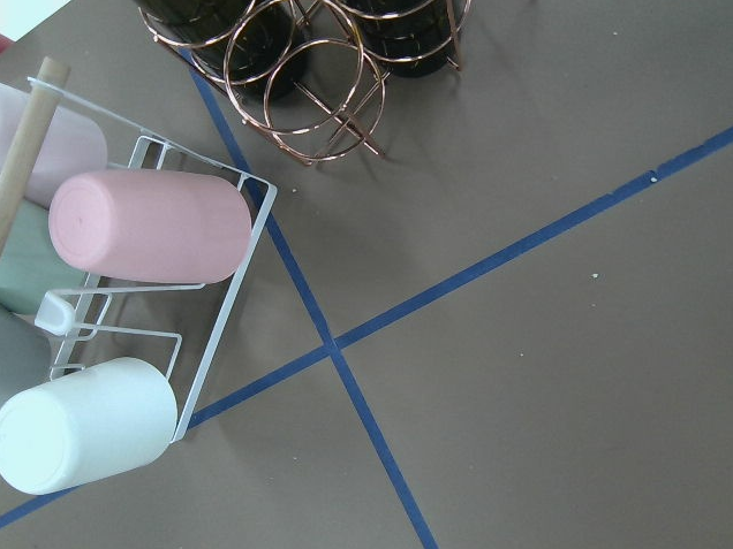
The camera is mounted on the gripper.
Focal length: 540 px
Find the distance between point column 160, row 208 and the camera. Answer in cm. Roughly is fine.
31 centimeters.
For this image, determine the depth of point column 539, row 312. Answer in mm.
386 millimeters.
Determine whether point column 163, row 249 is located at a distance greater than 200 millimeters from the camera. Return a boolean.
True
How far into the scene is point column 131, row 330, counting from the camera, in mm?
415 millimeters.
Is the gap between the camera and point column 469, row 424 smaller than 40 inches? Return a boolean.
True
